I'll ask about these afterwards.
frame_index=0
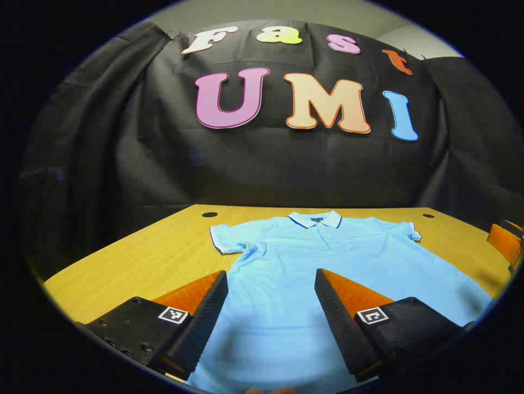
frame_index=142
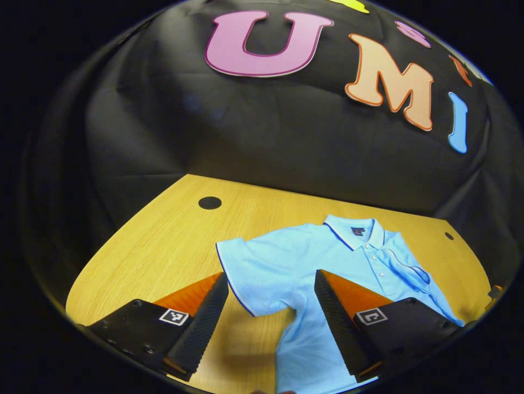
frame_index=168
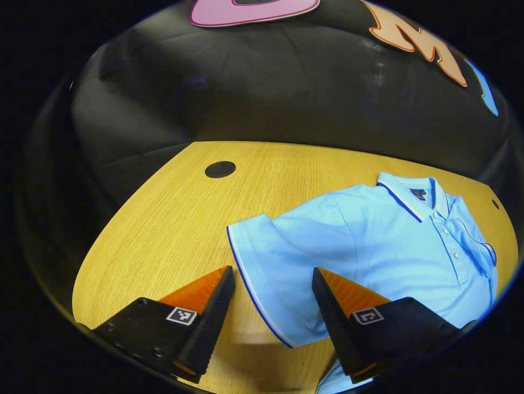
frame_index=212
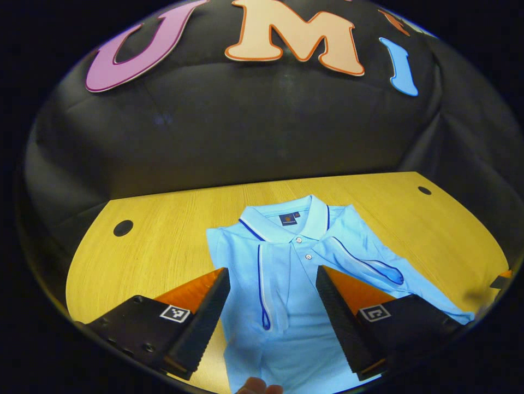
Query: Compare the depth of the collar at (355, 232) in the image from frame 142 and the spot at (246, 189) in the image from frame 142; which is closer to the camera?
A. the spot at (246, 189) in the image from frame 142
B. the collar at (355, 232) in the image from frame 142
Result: B.
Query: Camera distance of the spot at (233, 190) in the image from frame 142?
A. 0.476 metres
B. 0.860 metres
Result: A.
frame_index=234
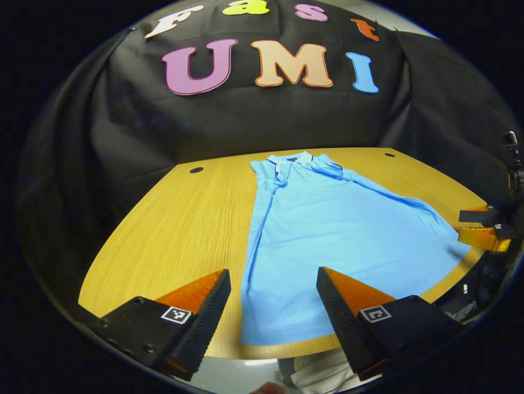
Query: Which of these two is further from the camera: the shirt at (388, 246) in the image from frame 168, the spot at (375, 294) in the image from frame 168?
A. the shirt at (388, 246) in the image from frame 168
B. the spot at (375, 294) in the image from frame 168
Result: A.
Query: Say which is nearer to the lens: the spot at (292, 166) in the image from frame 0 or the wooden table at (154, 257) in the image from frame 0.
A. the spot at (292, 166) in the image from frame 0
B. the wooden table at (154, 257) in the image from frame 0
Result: B.
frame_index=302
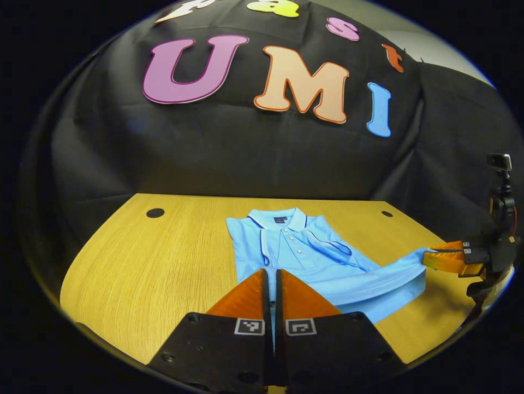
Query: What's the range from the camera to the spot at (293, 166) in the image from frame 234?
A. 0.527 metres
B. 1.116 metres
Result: A.
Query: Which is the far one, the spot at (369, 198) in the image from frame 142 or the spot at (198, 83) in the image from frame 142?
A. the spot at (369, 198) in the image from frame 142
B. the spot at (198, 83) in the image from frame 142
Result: A.
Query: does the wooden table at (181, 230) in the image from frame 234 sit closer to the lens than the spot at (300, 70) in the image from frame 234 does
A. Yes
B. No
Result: A.
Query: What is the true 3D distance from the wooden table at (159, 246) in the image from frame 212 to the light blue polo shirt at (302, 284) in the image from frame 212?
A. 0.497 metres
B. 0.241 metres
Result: B.
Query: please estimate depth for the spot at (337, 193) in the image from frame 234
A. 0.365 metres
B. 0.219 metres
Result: A.
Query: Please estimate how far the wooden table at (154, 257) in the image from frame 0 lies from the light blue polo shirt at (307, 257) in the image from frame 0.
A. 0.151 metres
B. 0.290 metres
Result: B.
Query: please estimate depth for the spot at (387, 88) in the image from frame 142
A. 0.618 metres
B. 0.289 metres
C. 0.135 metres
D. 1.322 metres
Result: B.
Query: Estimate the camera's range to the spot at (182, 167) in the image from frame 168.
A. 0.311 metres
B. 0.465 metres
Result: A.
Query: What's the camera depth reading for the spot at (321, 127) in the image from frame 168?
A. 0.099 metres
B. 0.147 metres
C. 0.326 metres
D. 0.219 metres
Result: C.
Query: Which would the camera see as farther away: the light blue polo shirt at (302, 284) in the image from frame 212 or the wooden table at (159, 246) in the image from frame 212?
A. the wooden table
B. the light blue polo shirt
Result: A.
